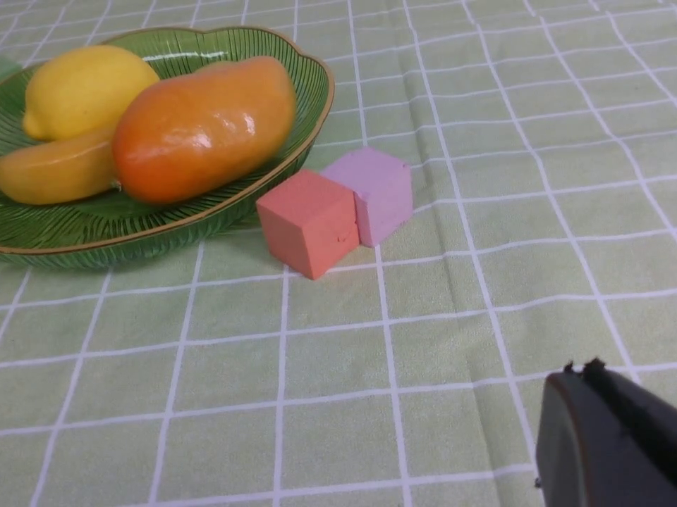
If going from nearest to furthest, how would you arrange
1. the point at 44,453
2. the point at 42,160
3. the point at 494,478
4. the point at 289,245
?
the point at 494,478 → the point at 44,453 → the point at 289,245 → the point at 42,160

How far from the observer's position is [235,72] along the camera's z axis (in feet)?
1.21

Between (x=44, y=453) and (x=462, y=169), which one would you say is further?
(x=462, y=169)

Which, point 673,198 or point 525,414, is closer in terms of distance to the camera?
point 525,414

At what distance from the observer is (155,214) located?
37.6 centimetres

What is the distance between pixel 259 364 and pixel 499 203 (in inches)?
6.21

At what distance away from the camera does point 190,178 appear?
34.5 centimetres

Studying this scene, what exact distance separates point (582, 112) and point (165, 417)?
0.31 metres

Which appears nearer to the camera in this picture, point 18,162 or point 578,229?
point 578,229

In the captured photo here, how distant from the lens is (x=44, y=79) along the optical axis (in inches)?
14.93

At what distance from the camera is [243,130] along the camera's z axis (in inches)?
13.62

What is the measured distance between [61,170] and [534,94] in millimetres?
300

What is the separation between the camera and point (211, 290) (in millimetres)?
326

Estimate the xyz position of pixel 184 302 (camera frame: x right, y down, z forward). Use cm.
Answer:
(-7.8, 2.5, 32.2)

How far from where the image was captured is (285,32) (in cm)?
56.0

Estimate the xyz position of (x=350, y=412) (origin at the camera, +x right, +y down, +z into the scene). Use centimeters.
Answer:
(0.5, 6.5, 26.0)

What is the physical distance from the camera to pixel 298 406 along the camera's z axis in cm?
26.5

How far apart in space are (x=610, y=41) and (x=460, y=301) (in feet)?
0.93

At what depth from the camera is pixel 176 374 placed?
287 mm

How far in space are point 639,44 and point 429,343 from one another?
31.1 cm

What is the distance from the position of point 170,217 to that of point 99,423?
13.6 centimetres

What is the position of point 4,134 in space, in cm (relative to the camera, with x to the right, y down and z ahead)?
(-22.5, -8.0, 43.4)

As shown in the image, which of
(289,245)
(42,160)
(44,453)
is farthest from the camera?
(42,160)
